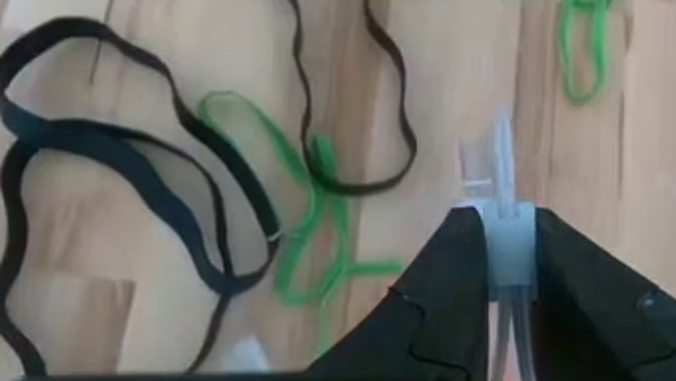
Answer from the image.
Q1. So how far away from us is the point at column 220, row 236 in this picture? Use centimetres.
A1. roughly 29.9 cm

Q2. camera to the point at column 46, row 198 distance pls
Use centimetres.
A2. roughly 30.7 cm

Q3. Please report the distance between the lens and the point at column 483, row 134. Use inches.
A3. roughly 12.2 in

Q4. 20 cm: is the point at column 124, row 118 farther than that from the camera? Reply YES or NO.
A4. YES

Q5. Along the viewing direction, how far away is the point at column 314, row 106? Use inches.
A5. roughly 12.4 in

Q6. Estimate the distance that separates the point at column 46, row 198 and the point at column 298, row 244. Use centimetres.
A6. roughly 11.0 cm

